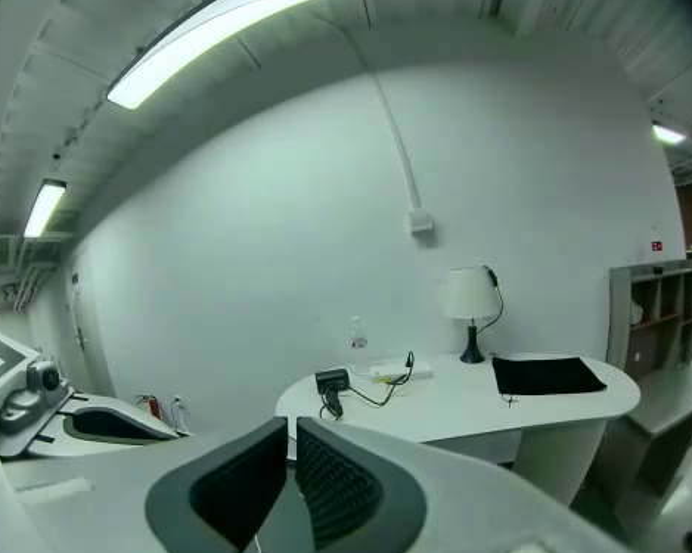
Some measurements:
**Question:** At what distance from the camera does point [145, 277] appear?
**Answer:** ~126.8 cm

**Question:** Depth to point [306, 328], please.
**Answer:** ~104.6 cm

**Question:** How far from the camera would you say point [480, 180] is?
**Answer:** ~91.7 cm

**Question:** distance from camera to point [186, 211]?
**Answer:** ~118.1 cm

